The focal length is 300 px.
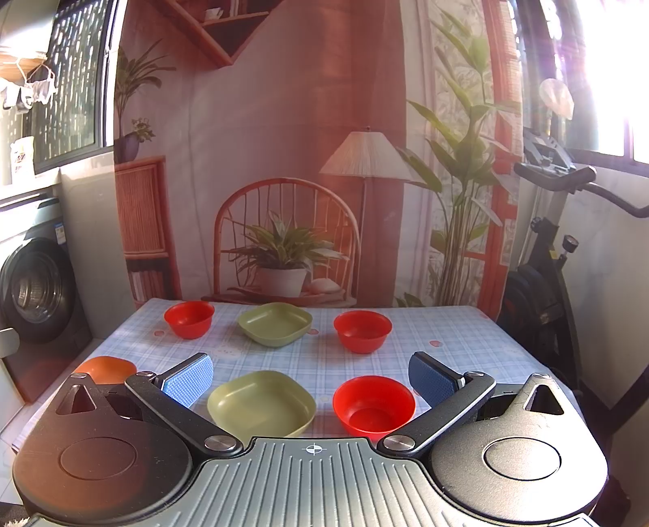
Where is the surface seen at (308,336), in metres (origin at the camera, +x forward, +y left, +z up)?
(0.655, 0.004, -0.115)

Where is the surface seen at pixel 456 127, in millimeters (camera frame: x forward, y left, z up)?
(686, -405, 430)

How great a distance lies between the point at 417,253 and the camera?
840 millimetres

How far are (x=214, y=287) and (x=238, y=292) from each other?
0.078 metres

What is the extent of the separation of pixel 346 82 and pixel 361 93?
4.7 cm

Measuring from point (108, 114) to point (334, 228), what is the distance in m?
1.360

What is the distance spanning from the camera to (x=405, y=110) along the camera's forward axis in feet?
2.226

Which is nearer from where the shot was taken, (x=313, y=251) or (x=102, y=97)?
(x=313, y=251)

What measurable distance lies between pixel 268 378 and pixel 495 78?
3.233 feet

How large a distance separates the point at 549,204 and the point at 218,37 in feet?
3.696

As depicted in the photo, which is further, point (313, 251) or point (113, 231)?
point (113, 231)

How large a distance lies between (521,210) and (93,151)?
191.3 centimetres

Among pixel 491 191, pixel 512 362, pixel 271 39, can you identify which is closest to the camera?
pixel 512 362

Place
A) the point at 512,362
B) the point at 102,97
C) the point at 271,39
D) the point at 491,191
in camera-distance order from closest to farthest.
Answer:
the point at 512,362 < the point at 271,39 < the point at 491,191 < the point at 102,97

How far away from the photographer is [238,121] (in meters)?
0.706

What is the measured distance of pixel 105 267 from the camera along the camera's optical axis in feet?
4.183

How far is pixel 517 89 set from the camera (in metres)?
0.612

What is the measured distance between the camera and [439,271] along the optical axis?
856 mm

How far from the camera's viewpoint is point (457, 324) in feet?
2.240

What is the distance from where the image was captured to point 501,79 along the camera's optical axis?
60.7cm

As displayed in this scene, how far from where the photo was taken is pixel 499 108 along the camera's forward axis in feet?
2.121

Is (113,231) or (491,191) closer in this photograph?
(491,191)

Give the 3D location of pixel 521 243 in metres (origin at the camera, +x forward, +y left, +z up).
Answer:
(0.911, -0.775, 0.149)
